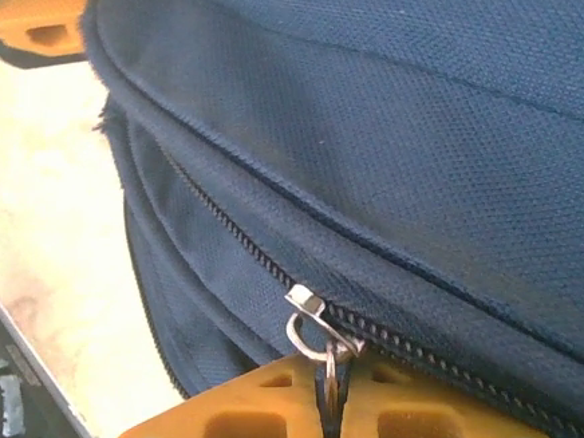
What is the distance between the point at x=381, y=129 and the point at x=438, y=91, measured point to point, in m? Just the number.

0.012

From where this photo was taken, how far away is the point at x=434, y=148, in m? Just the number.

0.087

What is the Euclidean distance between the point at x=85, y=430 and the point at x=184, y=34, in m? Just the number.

0.264

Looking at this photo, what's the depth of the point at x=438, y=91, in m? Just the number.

0.089

